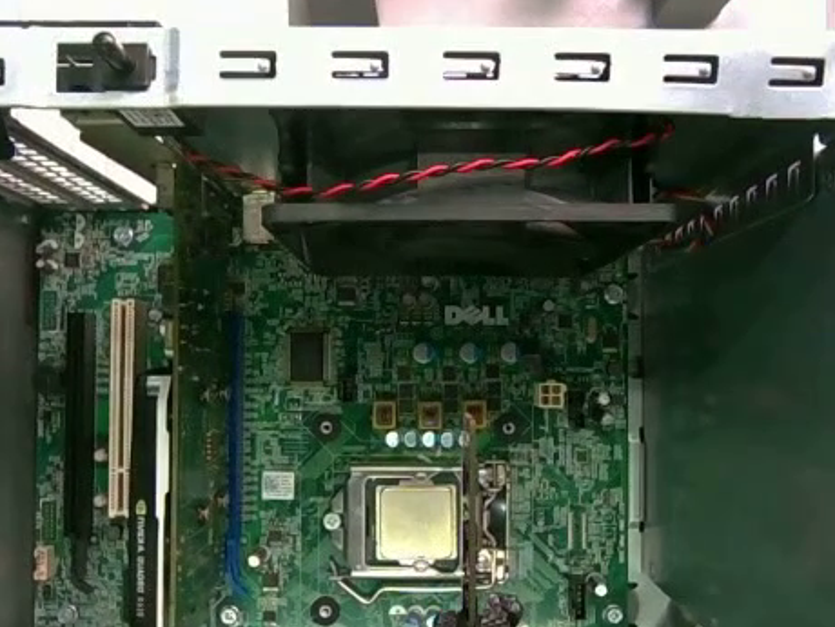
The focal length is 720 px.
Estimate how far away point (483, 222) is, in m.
0.160
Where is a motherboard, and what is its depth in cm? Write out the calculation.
Position in the image: (260, 424)
Edges: (37, 474), (627, 474)
Size in the image = 627 - 37 = 590 px
Physical size ≈ 24.3 cm
Distance = focal length * physical size / size in the image = 720 * 24.3 / 590 = 29.7 cm
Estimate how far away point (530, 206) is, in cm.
15.5
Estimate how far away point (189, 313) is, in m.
0.233
